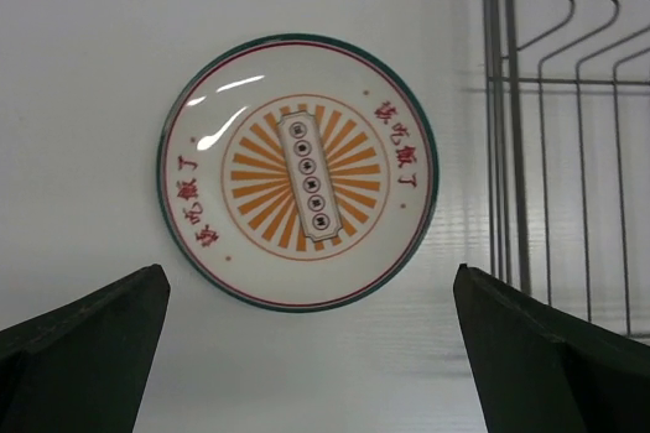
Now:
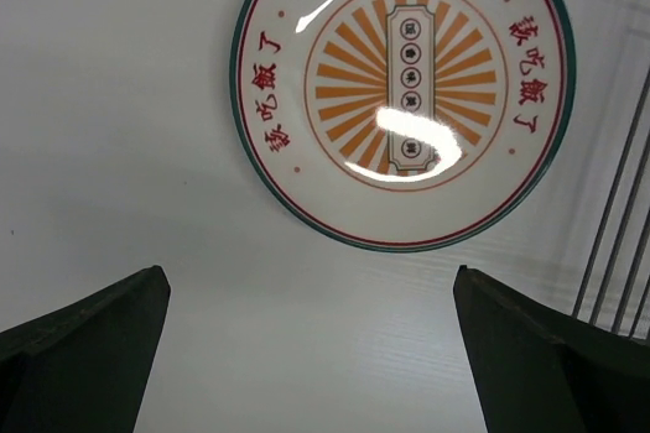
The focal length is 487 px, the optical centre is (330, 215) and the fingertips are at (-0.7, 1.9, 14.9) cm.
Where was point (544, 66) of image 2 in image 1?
[408, 135]
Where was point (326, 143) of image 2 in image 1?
[249, 233]
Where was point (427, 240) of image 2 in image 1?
[354, 292]
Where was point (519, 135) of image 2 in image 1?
[405, 192]
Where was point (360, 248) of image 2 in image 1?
[301, 312]
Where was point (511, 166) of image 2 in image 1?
[406, 217]
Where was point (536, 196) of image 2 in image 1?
[436, 237]
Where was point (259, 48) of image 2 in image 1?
[179, 169]
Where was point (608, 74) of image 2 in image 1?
[462, 129]
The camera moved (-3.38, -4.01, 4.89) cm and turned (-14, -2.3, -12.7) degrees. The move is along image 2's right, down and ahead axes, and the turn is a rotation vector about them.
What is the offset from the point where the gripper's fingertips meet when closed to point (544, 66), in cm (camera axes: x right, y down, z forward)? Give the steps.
In image 1: (408, 135)
Lens distortion: small
Corrected for the turn = (408, 135) rotated by (14, 2.3, 12.7) degrees = (465, 28)
Parallax in x = 465 - 544 = -79 px
Pixels from centre = 465 - 330 = 135 px
Depth = (focal length * move right - pixels from centre * move ahead) / parallax = (487 * (-3.38) - 135 * 4.89) / (-79) = (-1646.06 - 660.15) / (-79) = -2306.21 / (-79) = 29.2 cm
Right of the camera: about 13.0 cm
Down from the camera: about -9.1 cm
From the fingertips = (right, down, depth) - fingertips = (13.0, -9.1, 29.2) - (-0.7, 1.9, 14.9) = (13.7, -11.0, 14.3) cm
Would closing now pinch that exact spot? no
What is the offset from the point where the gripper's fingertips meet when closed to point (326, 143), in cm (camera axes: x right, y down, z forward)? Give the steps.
In image 1: (249, 233)
Lens distortion: small
Corrected for the turn = (249, 233) rotated by (14, 2.3, 12.7) degrees = (278, 97)
Parallax in x = 278 - 326 = -48 px
Pixels from centre = 278 - 330 = -52 px
Depth = (focal length * move right - pixels from centre * move ahead) / parallax = (487 * (-3.38) - (-52) * 4.89) / (-48) = (-1646.06 - (-254.28)) / (-48) = -1391.78 / (-48) = 29.0 cm
Right of the camera = (x - centre x) * depth / focal length = (326 - 330) * 29.0 / 487 = -0.2 cm
Down from the camera = (y - centre y) * depth / focal length = (143 - 215) * 29.0 / 487 = -4.3 cm
From the fingertips = (right, down, depth) - fingertips = (-0.2, -4.3, 29.0) - (-0.7, 1.9, 14.9) = (0.5, -6.2, 14.1) cm
Would closing now pinch that exact spot? no
